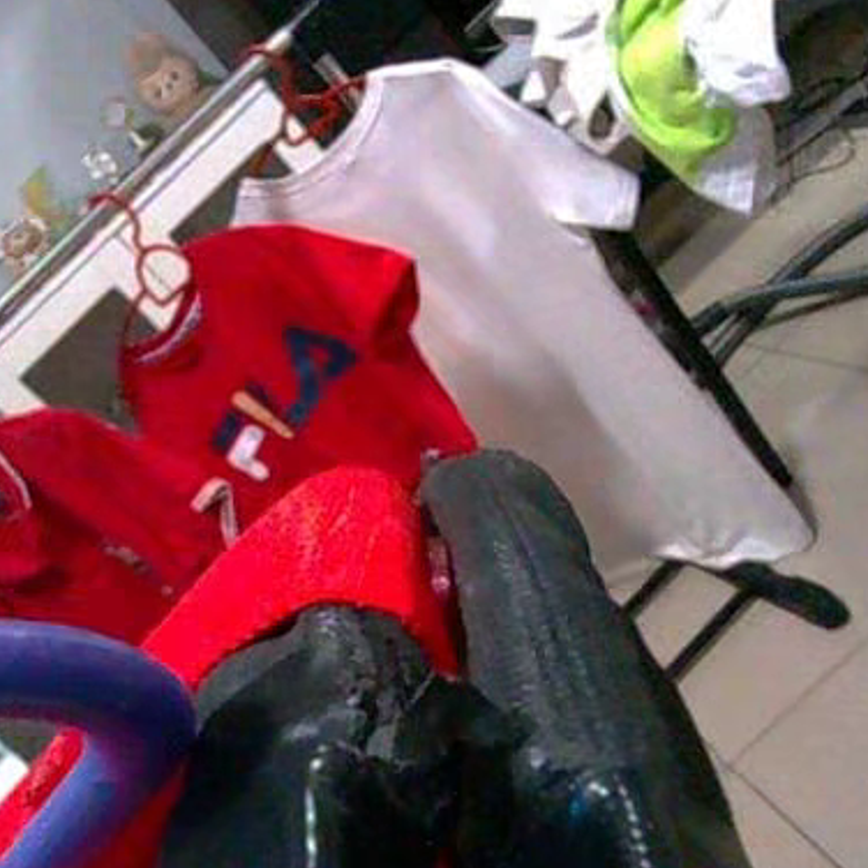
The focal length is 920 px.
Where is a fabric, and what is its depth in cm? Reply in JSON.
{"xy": [446, 174], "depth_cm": 96.6}
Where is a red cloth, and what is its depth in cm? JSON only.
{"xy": [342, 539], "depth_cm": 7.3}
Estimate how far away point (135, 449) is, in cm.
86.2
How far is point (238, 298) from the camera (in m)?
0.964
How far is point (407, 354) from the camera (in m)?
0.936
